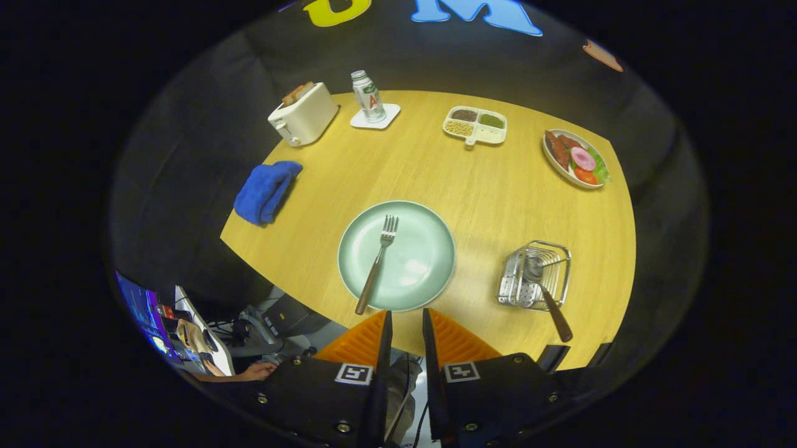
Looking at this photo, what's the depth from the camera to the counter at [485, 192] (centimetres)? 37.8 centimetres
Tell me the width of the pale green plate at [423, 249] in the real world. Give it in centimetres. 20.5 centimetres
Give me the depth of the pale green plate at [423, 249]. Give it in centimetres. 35.3 centimetres
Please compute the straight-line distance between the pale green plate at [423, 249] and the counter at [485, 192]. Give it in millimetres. 183 millimetres
